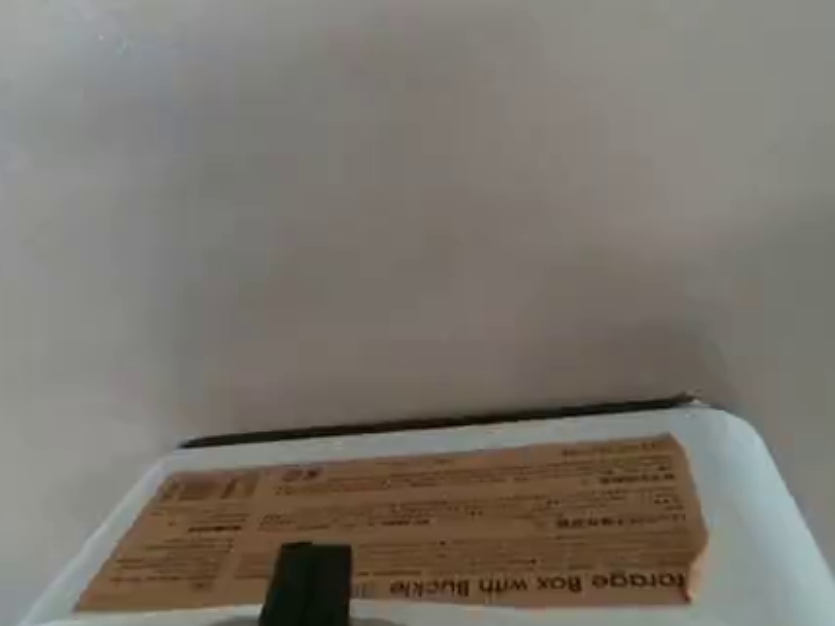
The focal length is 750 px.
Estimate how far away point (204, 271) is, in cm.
23.5
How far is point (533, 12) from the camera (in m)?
0.182
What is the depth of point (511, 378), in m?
0.229
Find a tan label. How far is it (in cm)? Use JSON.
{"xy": [595, 523], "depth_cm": 17.5}
